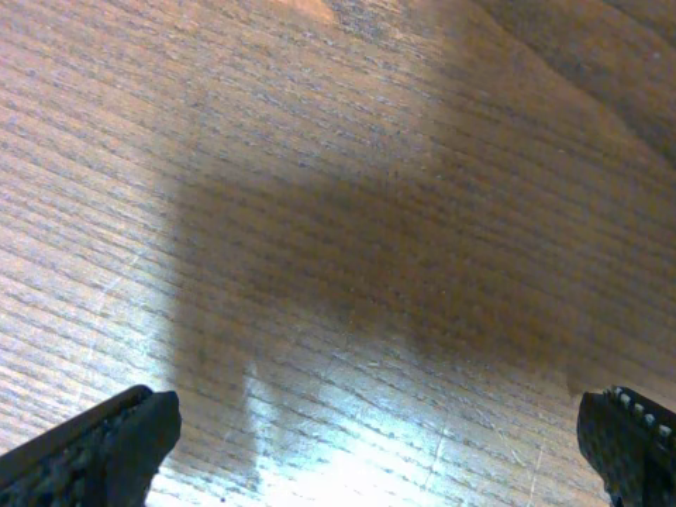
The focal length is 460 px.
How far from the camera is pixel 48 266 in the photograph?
0.363 feet

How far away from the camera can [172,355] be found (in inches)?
4.35

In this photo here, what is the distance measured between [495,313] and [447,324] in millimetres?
11

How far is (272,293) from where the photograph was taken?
10.6cm

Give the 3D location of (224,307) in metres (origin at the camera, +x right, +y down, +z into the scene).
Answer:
(-0.026, 0.012, 0.108)

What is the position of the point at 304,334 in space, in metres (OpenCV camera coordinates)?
(-0.007, 0.019, 0.107)

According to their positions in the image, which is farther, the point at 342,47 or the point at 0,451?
the point at 0,451

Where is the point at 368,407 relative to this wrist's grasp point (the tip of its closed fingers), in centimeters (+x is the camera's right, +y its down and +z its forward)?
(-0.1, 0.2, 1.3)

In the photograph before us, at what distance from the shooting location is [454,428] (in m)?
0.106

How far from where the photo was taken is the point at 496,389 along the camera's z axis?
0.104 metres

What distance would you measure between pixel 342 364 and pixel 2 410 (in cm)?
8.3

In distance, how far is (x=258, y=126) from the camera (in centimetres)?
10.1

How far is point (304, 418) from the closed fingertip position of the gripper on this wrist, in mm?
22

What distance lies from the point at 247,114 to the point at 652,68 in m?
0.088

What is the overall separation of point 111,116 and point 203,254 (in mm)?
36

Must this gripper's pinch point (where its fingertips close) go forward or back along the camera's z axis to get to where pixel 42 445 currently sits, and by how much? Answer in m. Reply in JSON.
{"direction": "back", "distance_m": 0.026}

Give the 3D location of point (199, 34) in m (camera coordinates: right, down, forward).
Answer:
(-0.029, -0.047, 0.100)

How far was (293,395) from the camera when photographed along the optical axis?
109mm

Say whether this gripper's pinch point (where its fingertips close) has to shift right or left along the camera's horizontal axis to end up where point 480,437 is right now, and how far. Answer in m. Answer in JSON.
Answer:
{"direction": "right", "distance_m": 0.026}

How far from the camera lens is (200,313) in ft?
0.355

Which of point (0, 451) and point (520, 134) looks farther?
point (0, 451)

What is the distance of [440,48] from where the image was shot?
0.312 feet
